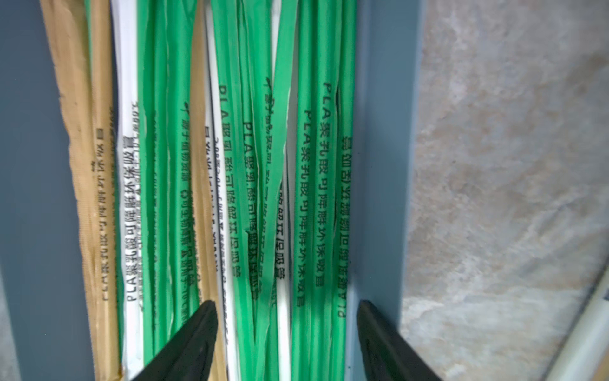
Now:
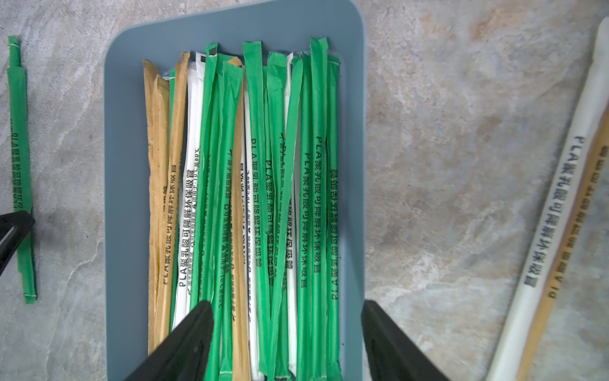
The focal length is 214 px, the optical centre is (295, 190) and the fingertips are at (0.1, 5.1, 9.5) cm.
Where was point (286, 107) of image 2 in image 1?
[275, 33]
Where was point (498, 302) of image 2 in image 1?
[559, 319]
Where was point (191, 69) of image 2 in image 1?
out of view
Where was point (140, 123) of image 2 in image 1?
[43, 60]
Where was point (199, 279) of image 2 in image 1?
[152, 294]
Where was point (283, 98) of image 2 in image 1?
[269, 18]
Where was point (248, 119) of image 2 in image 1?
[214, 53]
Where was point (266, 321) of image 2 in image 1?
[249, 344]
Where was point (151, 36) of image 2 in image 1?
out of view
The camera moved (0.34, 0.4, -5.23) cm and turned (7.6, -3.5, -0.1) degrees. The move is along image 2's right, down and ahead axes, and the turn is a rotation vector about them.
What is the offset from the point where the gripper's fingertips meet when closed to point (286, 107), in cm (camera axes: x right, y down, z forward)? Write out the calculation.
Same point in image 1: (275, 33)
Lens distortion: small
With the camera's turn undone = (275, 33) rotated by (-7.6, 3.5, 0.1) degrees = (289, 73)
Disparity in y = 73 - 107 = -34 px
Pixels from centre = 73 - 190 = -117 px
Depth = (focal length * move down - pixels from centre * move ahead) / disparity = (214 * 0.4 - (-117) * (-5.23)) / (-34) = (85.6 - 611.91) / (-34) = -526.31 / (-34) = 15.5 cm
Right of the camera ≈ -0.6 cm
Down from the camera ≈ -5.6 cm
From the fingertips = (right, down, depth) - fingertips = (-0.6, -5.6, 15.5) - (0.1, 5.1, 9.5) = (-0.7, -10.7, 6.0) cm
Between the fingers? no
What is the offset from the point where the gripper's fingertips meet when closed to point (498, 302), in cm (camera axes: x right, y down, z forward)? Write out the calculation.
Same point in image 1: (559, 319)
Lens distortion: small
With the camera's turn undone = (559, 319) rotated by (-7.6, 3.5, 0.1) degrees = (625, 376)
Disparity in x = 625 - 498 = 127 px
Pixels from centre = 625 - 295 = 330 px
Depth = (focal length * move right - pixels from centre * move ahead) / disparity = (214 * 0.34 - 330 * (-5.23)) / 127 = (72.76 - (-1725.9)) / 127 = 1798.66 / 127 = 14.2 cm
Right of the camera ≈ 13.6 cm
Down from the camera ≈ 7.0 cm
From the fingertips = (right, down, depth) - fingertips = (13.6, 7.0, 14.2) - (0.1, 5.1, 9.5) = (13.5, 1.9, 4.7) cm
Between the fingers? no
